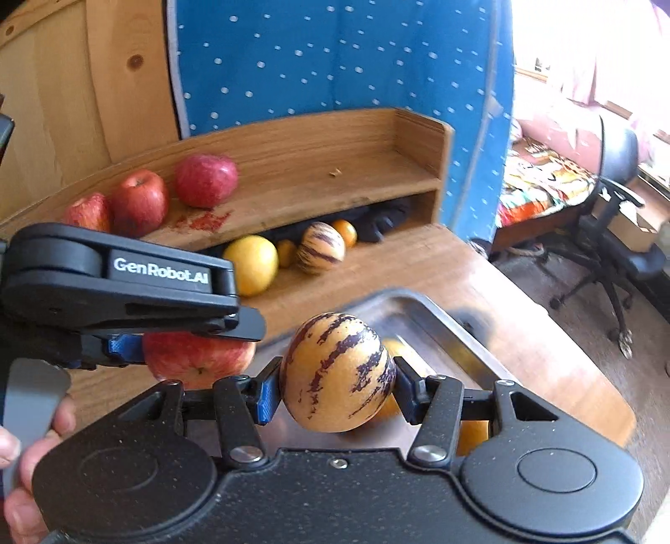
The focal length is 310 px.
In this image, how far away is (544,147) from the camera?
1856mm

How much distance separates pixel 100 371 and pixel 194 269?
0.247 m

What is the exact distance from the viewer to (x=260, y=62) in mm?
275

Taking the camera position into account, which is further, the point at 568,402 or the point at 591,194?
the point at 591,194

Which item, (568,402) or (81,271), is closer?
(81,271)

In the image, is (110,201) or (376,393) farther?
(110,201)

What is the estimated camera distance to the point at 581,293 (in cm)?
128.1

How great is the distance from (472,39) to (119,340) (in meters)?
0.515

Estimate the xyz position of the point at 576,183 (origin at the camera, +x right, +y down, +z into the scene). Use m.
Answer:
(1.428, -0.638, 1.394)

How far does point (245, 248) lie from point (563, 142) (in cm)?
252.3

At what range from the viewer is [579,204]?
1.313 meters

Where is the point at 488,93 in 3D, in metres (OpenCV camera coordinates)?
(0.222, -0.290, 0.357)

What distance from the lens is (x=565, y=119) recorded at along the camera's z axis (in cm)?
159.7

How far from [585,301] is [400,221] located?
4.844ft

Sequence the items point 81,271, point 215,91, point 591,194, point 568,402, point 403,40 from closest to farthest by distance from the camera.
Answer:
point 81,271 < point 568,402 < point 215,91 < point 403,40 < point 591,194

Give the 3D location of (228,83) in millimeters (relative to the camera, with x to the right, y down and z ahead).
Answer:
(-123, -230, 279)

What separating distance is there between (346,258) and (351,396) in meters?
0.258

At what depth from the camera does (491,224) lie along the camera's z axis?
0.528 metres

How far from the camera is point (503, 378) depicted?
0.219 m

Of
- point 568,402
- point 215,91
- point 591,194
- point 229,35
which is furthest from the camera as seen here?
point 591,194

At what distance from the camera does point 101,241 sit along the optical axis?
2.77 inches

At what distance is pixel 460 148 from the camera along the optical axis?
0.428 m

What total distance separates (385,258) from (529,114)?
257.9 centimetres
